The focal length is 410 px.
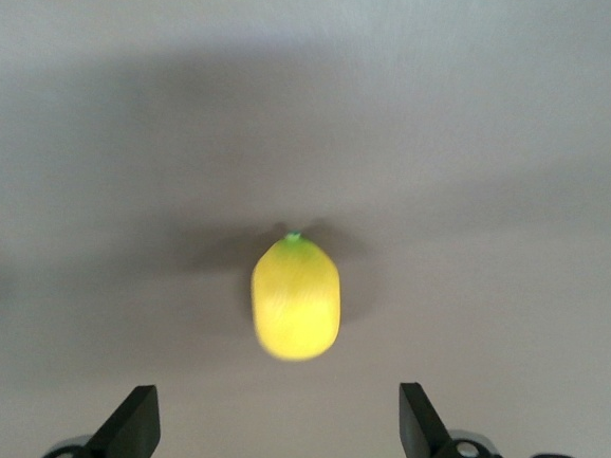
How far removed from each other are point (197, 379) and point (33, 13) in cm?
29.2

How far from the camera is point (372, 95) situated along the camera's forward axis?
0.26 metres

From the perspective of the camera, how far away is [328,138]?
270 mm

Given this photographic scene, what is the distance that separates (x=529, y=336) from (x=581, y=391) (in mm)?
93

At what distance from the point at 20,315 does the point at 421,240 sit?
0.33 meters

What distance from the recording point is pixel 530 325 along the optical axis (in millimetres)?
336

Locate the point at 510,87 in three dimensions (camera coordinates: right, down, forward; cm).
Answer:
(12.8, -8.9, 25.6)

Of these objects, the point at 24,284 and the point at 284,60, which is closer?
the point at 284,60

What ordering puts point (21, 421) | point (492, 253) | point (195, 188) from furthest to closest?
point (21, 421) > point (492, 253) > point (195, 188)

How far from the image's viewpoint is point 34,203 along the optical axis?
11.37 inches

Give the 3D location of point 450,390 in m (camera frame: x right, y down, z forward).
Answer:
(0.133, 0.148, 0.367)

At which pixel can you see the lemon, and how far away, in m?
(295, 296), 0.264 m

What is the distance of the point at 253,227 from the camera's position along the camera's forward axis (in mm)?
298

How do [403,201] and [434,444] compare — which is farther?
[403,201]

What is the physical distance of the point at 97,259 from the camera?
1.011ft

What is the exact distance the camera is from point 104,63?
0.25m

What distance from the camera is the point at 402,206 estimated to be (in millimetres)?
291

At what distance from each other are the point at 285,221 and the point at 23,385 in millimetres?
289
